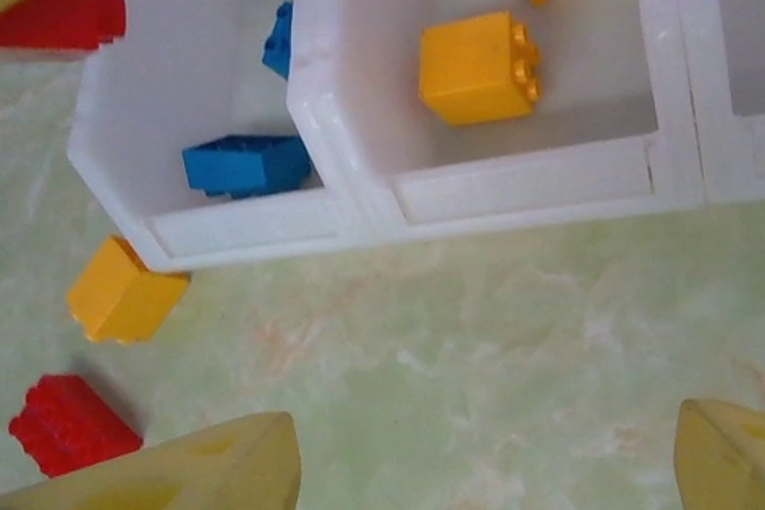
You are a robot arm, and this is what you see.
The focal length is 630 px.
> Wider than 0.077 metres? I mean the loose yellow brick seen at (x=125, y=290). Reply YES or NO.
NO
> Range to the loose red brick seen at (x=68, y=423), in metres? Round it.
Around 0.29 metres.
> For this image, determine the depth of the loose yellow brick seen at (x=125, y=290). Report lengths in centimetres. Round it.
29 centimetres or so.
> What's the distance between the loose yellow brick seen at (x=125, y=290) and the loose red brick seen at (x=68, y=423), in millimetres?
Close to 70 millimetres.
